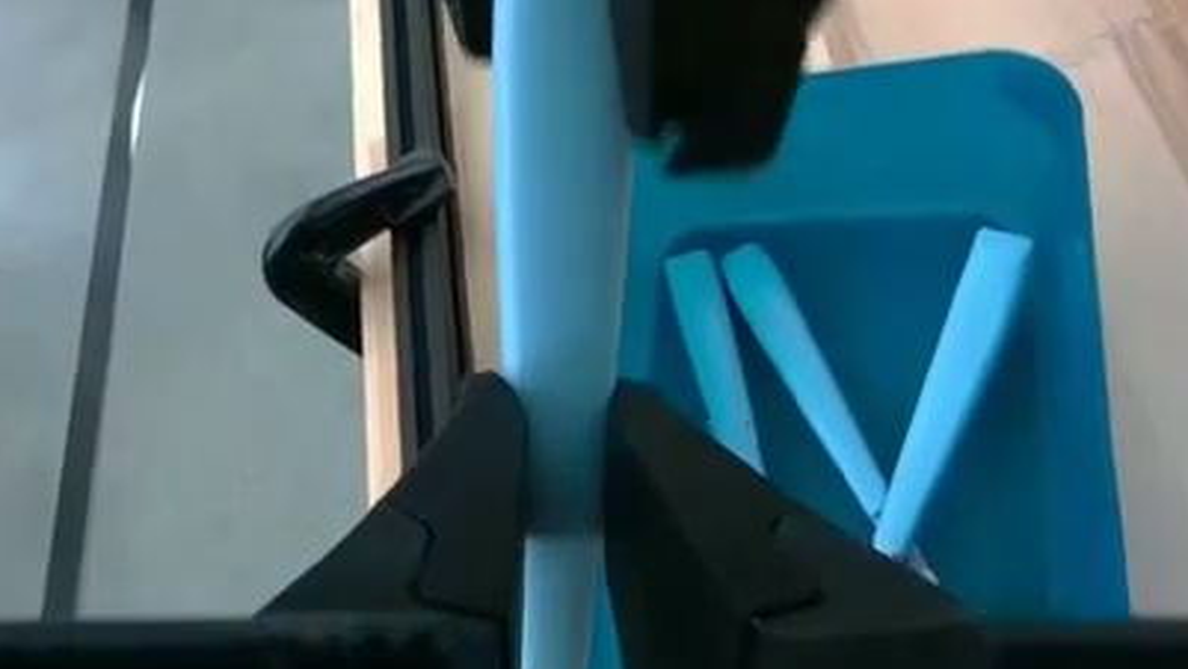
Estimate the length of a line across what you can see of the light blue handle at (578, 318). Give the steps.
True span: about 1.3 cm
Endpoints: (502, 318), (620, 318)
Apparent span = 620 - 502 = 118 px
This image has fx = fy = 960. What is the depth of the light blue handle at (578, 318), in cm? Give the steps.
Distance from the camera = focal length * true span / apparent span = 960 * 1.3 / 118 = 10.6 cm
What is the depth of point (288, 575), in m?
1.31
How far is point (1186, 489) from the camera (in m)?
0.23
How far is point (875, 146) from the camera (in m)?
0.26
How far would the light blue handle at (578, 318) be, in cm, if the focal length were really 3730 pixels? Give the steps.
Distance from the camera = focal length * true span / apparent span = 3730 * 1.3 / 118 = 41.1 cm
